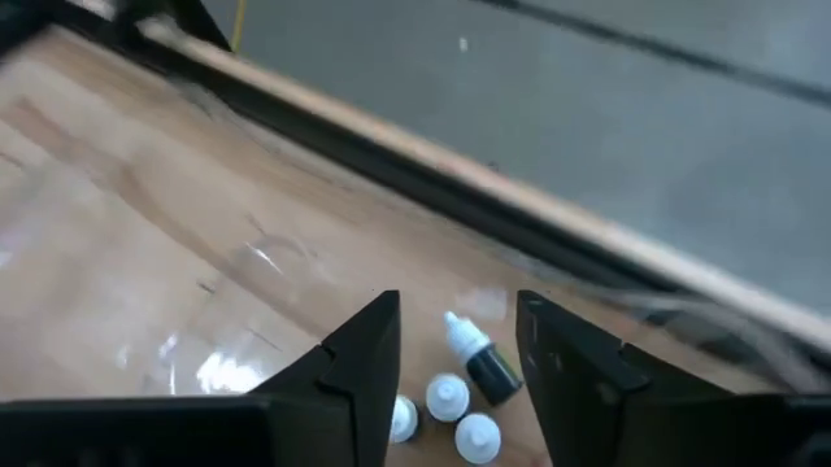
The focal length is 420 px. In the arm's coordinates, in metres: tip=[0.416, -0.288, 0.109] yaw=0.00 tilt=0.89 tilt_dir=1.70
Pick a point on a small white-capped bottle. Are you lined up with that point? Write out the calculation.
Small white-capped bottle: pixel (477, 433)
Going straight down, the gripper lands at: (479, 378)
Offset right in the picture ~ -0.001 m
Offset up in the picture ~ -0.024 m
Picture right, in the arm's axes = (cos(yaw), sin(yaw)) = (cos(0.00), sin(0.00)) = (1.000, 0.000)
Picture up, in the arm's axes = (-sin(yaw), cos(yaw)) = (0.000, 1.000)
Move = offset right * picture right + offset up * picture up = -0.001 * (1.000, 0.000) + (-0.024) * (0.000, 1.000) = (-0.001, -0.024) m
Goal = tip + move = (0.416, -0.288) + (-0.001, -0.024) = (0.415, -0.312) m
Length of the move = sqrt((-0.001)**2 + (-0.024)**2) = 0.024 m
Lined up (within 0.02 m)? 0.024 >= 0.02, so no
